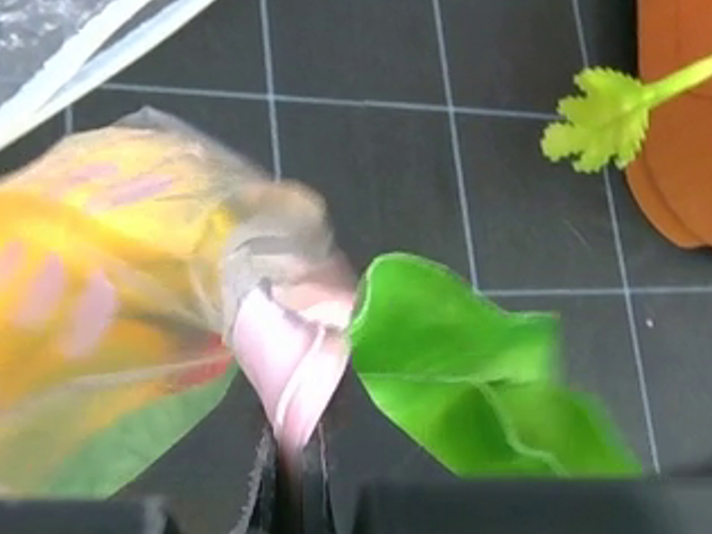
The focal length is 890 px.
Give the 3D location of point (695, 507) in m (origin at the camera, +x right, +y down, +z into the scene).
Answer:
(0.013, 0.009, 0.035)

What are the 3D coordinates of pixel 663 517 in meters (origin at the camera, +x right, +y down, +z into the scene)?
(0.012, 0.010, 0.035)

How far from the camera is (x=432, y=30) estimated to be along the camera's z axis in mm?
517

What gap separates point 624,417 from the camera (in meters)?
0.51

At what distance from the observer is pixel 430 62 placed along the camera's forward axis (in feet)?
1.68

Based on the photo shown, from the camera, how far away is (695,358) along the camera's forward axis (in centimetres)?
53.8

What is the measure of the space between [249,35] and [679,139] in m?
0.24

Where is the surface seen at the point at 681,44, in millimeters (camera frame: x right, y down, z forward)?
(182, -125, 502)

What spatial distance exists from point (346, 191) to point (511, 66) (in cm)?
14.3

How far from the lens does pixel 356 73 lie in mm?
488

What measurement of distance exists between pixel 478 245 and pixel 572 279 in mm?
64

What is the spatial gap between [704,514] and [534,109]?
0.52m

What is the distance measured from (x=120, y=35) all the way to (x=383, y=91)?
5.72 inches

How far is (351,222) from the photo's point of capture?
1.523 feet

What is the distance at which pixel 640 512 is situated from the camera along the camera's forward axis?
0.114ft

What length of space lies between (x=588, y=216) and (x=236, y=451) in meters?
0.46

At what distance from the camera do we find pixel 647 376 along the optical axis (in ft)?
1.71

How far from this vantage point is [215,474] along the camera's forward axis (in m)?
0.09
